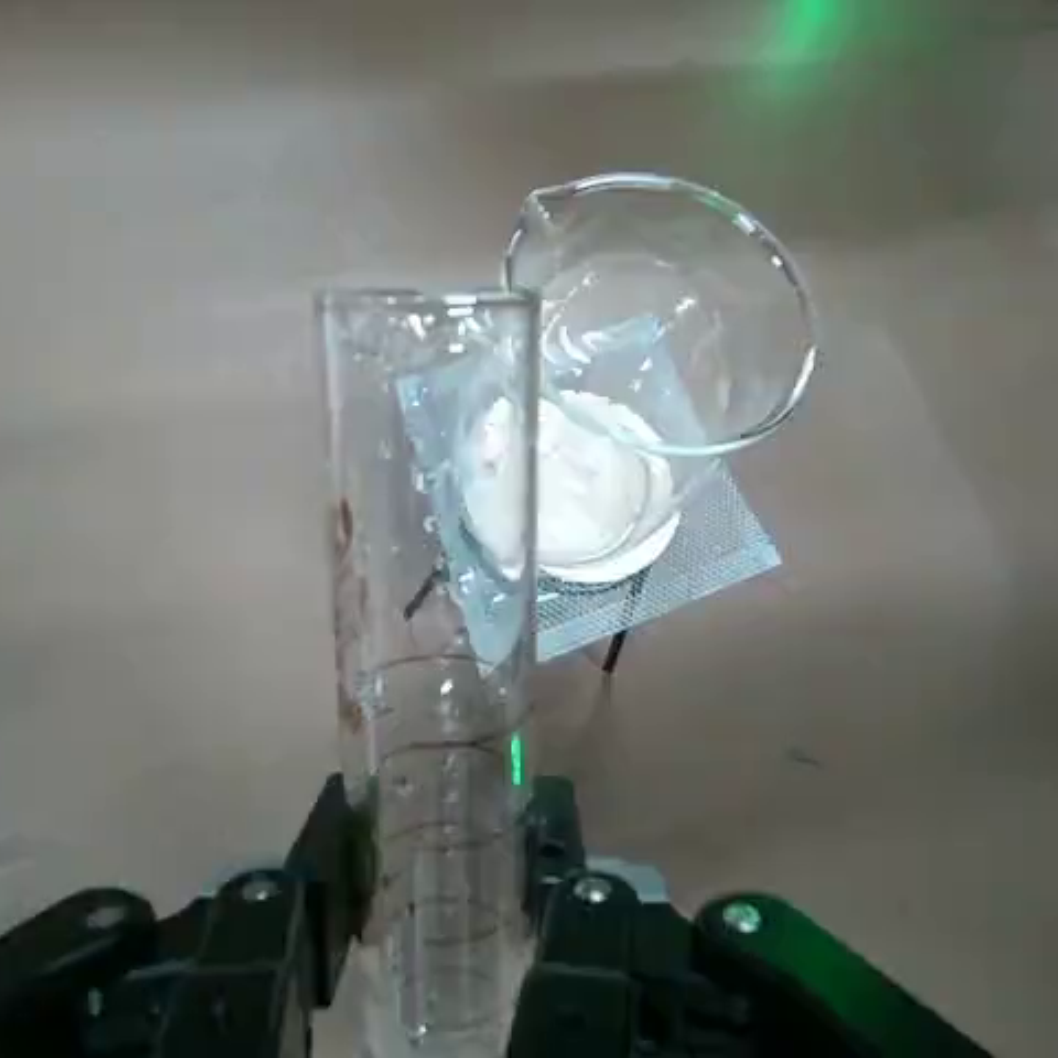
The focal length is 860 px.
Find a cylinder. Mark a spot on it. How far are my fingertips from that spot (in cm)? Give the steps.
Where the fingertips would meet: pixel (452, 818), depth ≈ 15.6 cm
Cylinder: pixel (428, 373), depth ≈ 11.4 cm
Forward = object depth - fingertip depth = 11.4 - 15.6 = -4.2 cm
Right of the fingertips ≈ -0.1 cm
Down from the fingertips ≈ -7.3 cm
Straight-line distance = sqrt(forward^2 + right^2 + down^2) = sqrt((-4.2)^2 + (-0.1)^2 + (-7.3)^2) = 8.4 cm
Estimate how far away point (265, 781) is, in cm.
40.8
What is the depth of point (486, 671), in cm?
12.6
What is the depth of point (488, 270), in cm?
53.5
